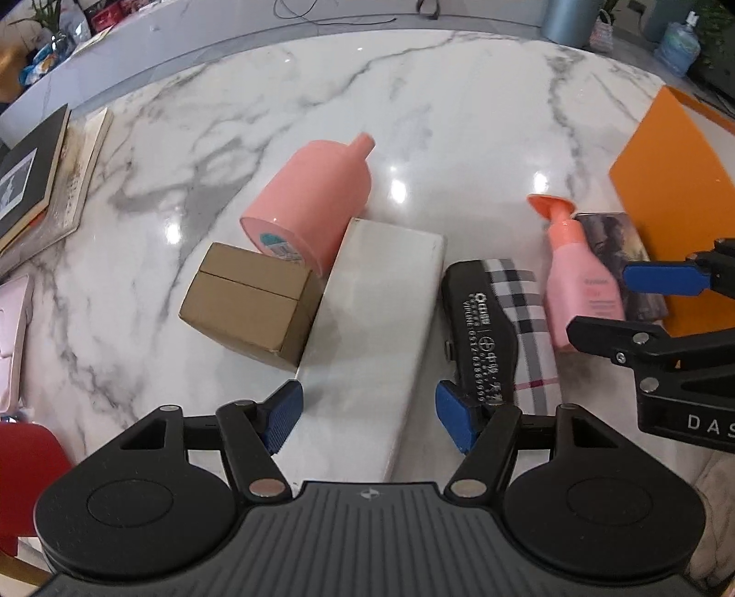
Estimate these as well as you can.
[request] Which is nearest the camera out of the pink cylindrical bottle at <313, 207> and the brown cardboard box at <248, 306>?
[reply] brown cardboard box
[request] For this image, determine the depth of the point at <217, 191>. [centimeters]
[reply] 24.6
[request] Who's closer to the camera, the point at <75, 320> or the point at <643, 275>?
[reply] point at <643, 275>
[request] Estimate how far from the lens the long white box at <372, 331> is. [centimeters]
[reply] 17.2
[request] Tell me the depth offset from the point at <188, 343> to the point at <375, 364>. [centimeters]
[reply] -3.6
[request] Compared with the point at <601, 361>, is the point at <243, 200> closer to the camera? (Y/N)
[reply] N
